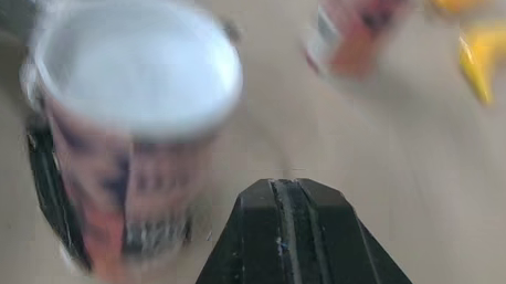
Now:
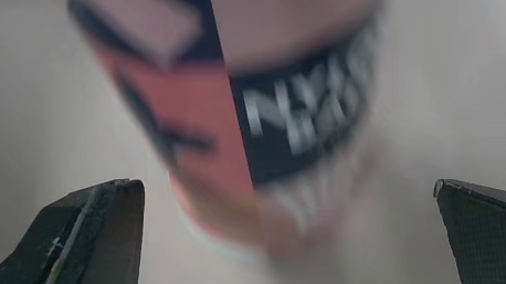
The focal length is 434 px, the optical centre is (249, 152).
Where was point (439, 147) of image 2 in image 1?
hidden
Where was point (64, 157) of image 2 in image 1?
[9, 181]
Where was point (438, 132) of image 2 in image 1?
hidden
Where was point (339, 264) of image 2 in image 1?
[156, 279]
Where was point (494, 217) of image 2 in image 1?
on the gripper
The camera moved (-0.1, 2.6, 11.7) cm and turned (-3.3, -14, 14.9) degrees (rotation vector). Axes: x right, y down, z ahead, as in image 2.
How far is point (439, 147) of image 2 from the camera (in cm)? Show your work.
In image 1: hidden, so can't triangulate
Depth ≈ 14.5 cm
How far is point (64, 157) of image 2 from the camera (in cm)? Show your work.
In image 1: (9, 181)
Lens distortion: small
Without the rotation = (9, 181) rotated by (3.3, 14, -14.9) degrees = (143, 197)
Parallax in x = 143 - 64 = 79 px
Pixels from centre = 143 - 249 = -106 px
Depth = (focal length × move right - pixels from centre × move ahead) / parallax = (434 × (-0.1) - (-106) × 11.7) / 79 = (-43.4 - (-1240.2)) / 79 = 1196.8 / 79 = 15.1 cm
